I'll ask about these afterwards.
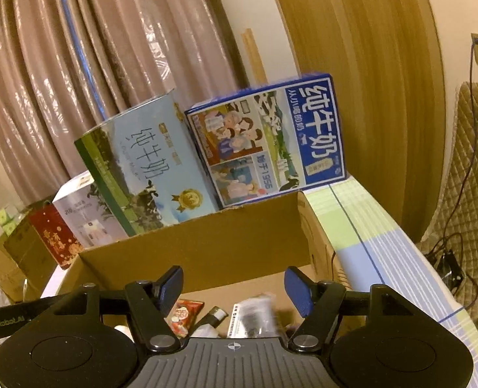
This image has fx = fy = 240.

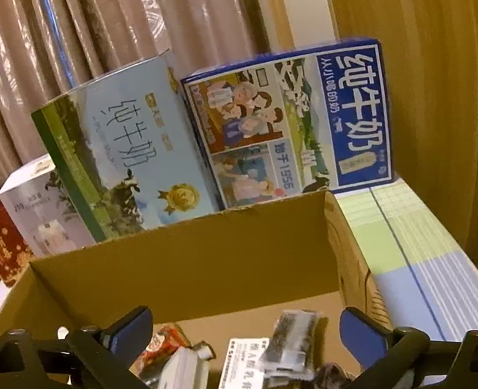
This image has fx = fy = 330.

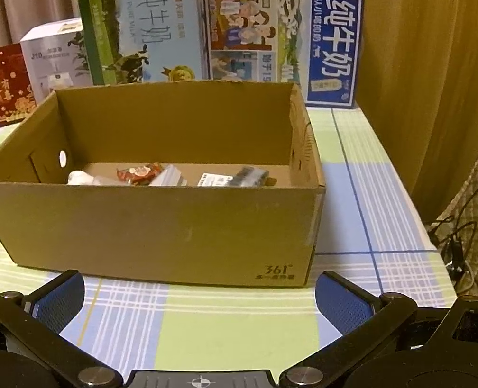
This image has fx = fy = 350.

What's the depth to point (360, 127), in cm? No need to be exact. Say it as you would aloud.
Sixty centimetres
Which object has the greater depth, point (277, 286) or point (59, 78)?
Point (59, 78)
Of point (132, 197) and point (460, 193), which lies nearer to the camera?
Point (132, 197)
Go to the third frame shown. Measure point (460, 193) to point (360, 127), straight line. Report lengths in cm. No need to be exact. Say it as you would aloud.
Forty-six centimetres
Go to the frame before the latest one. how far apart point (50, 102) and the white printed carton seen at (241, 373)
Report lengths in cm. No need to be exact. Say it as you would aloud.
Forty centimetres
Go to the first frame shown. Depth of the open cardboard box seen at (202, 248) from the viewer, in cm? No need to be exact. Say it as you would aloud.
Thirty-one centimetres
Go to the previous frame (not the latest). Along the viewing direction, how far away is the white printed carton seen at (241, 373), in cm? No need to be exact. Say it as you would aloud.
Twenty-five centimetres
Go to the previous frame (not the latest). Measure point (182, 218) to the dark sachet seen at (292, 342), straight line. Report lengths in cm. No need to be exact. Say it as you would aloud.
Twenty-eight centimetres
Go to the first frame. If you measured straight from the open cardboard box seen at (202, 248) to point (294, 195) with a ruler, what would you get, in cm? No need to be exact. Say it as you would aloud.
Thirteen centimetres
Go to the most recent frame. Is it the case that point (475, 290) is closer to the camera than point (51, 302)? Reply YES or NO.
NO
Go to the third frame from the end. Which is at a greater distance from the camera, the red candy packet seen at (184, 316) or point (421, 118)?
Point (421, 118)
